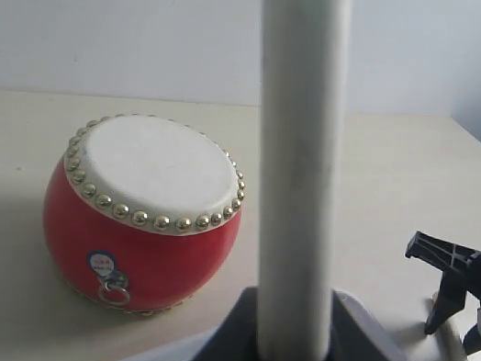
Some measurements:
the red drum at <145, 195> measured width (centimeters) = 13.9
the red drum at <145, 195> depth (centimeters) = 30.7
